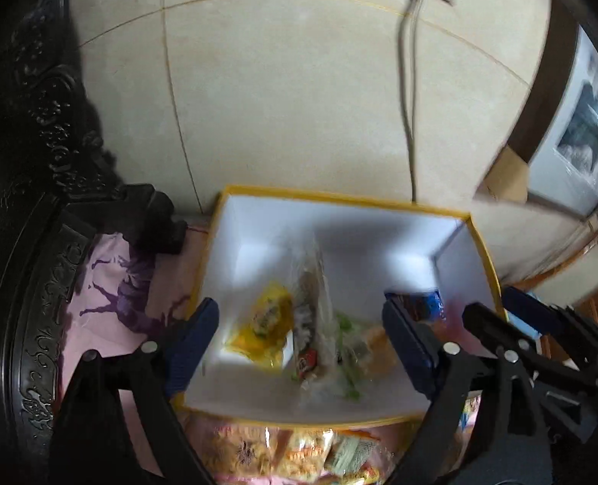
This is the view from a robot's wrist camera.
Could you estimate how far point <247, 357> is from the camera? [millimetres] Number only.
234
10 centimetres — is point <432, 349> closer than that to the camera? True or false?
True
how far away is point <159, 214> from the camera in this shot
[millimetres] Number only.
262
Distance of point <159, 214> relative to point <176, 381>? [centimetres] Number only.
25.0
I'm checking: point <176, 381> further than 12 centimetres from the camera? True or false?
False
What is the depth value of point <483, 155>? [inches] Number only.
10.3
